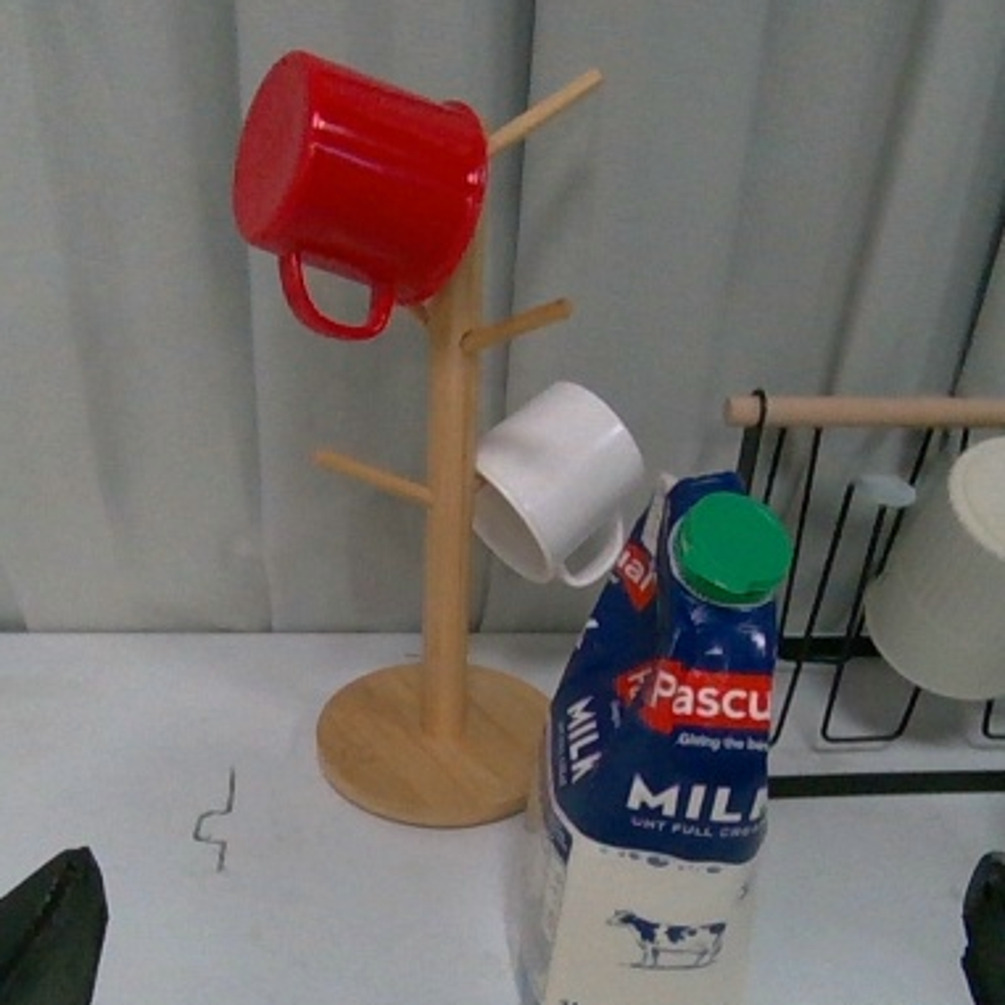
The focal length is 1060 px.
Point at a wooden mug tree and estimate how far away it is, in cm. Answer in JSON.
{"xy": [428, 742], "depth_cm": 51.9}
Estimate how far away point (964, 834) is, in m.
0.492
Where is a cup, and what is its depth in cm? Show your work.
Position in the image: (563, 462)
Opposite edges: (552, 577), (566, 383)
Apparent size = sqrt((566 - 552)^2 + (577 - 383)^2) = 195 px
Physical size ≈ 8.8 cm
Depth = focal length * physical size / apparent size = 1060 * 8.8 / 195 = 47.8 cm
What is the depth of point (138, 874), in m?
0.460
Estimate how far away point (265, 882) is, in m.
0.457
